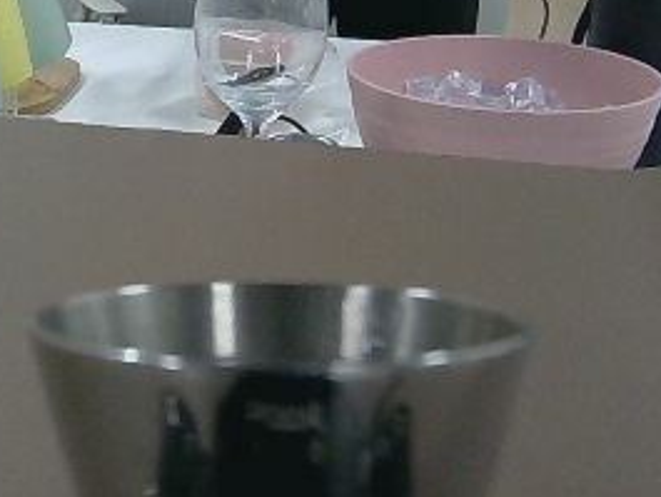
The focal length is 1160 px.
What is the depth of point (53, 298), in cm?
41.3
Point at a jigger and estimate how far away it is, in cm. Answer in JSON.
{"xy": [280, 450], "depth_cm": 15.3}
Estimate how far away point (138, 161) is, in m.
0.56
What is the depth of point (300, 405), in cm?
15.1
